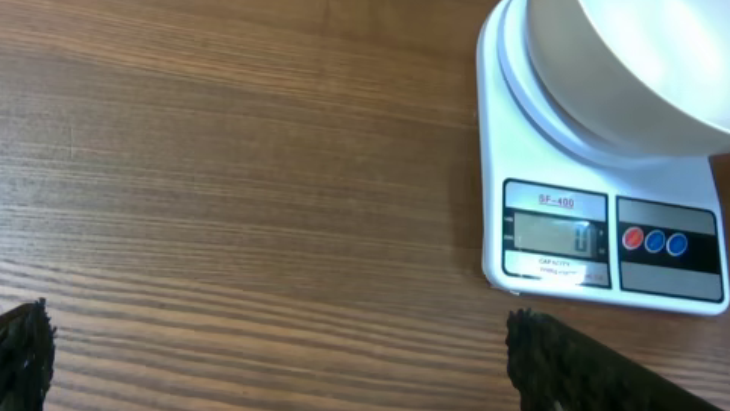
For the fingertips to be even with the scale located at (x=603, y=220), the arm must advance 17.1 cm.
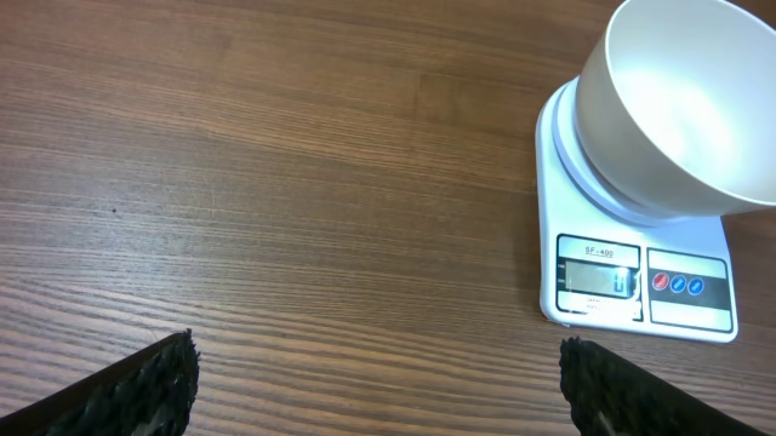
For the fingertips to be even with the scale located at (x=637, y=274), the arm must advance 16.8 cm.
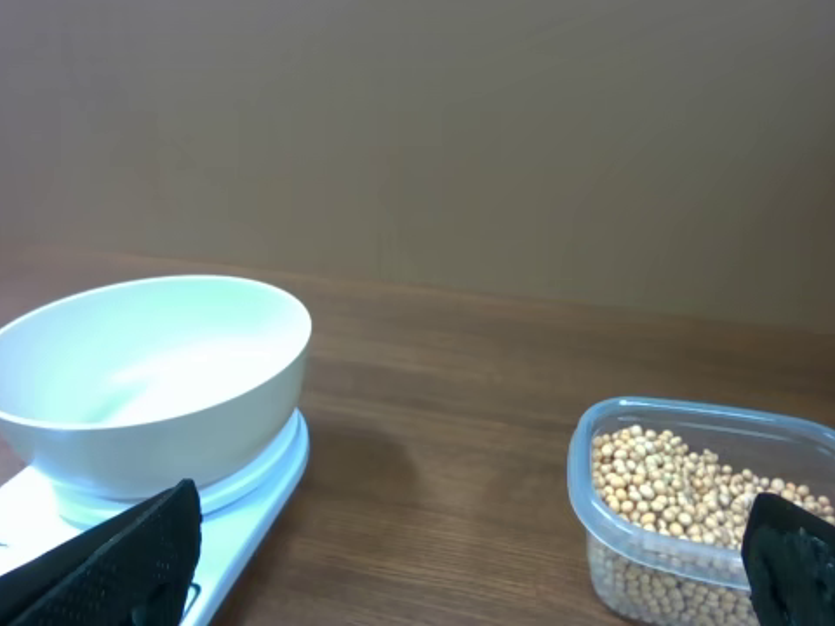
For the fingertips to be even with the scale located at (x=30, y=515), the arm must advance 14.9 cm.
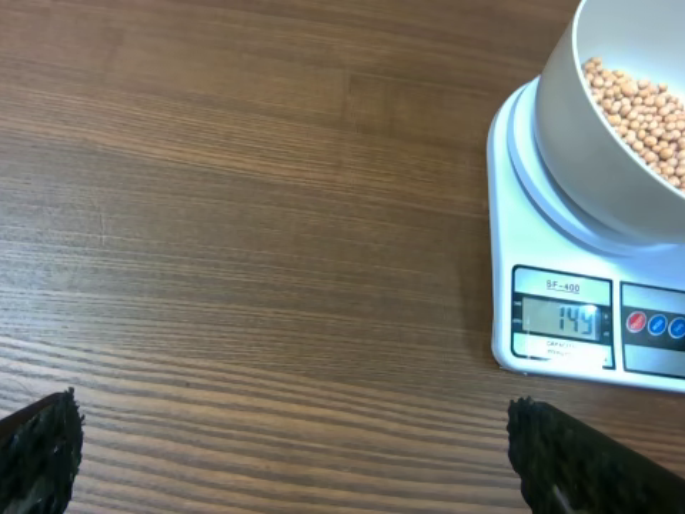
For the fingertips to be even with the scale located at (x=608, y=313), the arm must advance 16.7 cm.
